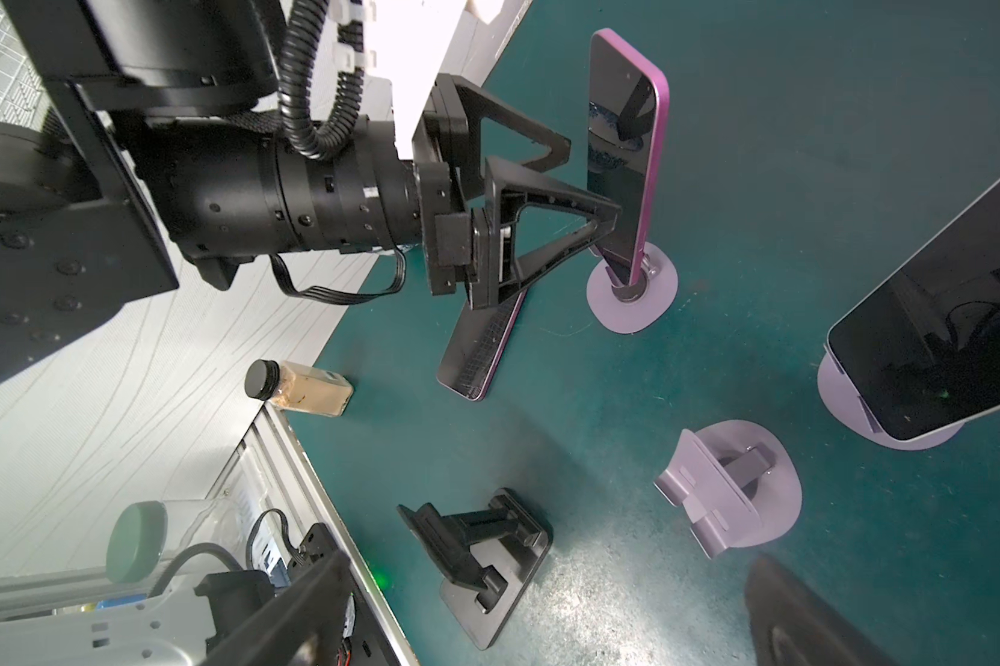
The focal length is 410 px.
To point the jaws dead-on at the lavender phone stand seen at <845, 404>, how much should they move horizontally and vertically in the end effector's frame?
right: 215 mm, then down: 73 mm
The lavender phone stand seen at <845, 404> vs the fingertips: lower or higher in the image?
higher
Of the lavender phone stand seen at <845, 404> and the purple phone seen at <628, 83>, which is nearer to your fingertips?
the purple phone
